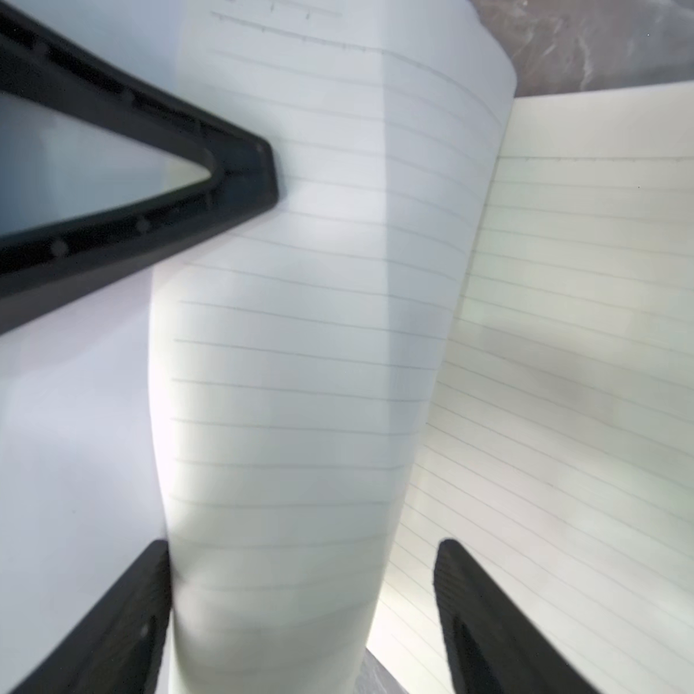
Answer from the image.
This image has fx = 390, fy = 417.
The gripper is lined up with the thin lined white page near (303,312) once it moves 0.00 m left and 0.05 m up.
